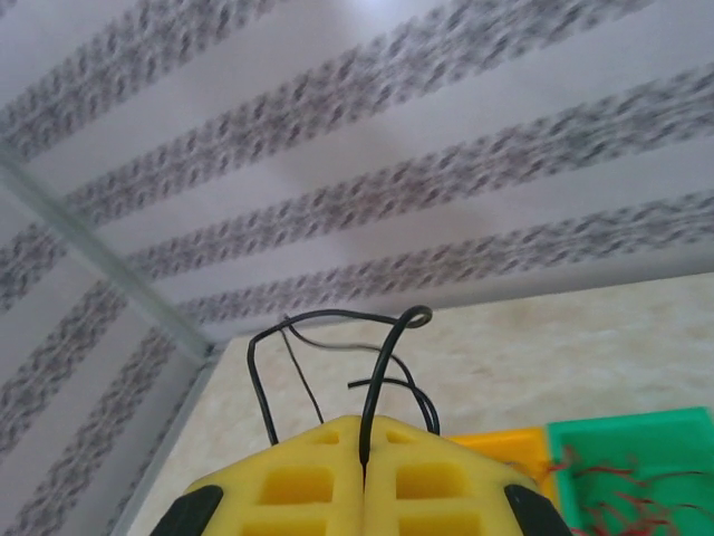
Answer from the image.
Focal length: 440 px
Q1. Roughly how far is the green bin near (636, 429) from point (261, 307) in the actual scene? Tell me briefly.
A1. approx 23.5 in

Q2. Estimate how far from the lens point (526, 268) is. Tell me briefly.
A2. I'd estimate 22.5 in.

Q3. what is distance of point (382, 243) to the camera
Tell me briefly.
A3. I'd say 24.0 in.

